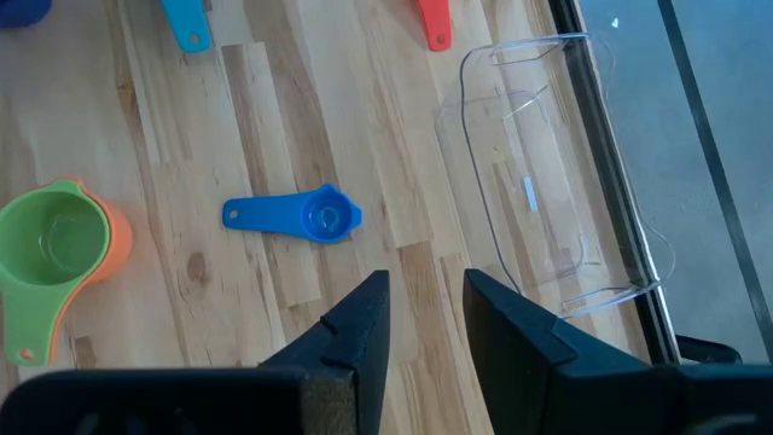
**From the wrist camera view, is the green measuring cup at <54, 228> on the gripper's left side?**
yes

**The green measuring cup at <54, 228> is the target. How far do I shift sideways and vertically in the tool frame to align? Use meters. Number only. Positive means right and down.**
-0.312, 0.074

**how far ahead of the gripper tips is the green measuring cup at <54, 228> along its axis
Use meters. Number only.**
0.222

